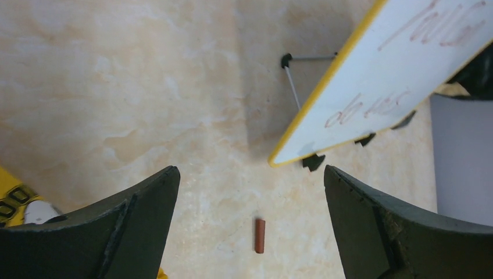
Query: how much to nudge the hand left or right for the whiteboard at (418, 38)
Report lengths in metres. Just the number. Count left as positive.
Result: -0.161
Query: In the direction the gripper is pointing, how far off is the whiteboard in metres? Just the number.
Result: 0.147
